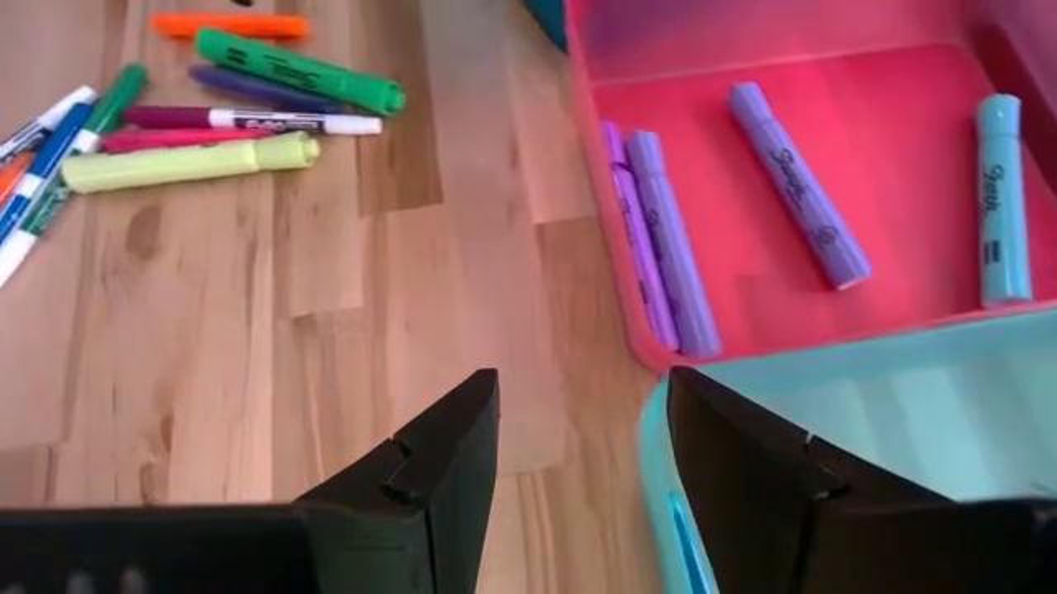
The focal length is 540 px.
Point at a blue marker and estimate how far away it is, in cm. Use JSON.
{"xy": [1003, 223], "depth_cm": 25.5}
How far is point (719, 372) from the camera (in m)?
0.186
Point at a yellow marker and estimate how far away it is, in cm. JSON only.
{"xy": [288, 150], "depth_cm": 27.2}
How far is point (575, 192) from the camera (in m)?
0.280
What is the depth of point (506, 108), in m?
0.298
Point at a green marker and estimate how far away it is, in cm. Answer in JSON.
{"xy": [236, 51], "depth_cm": 29.2}
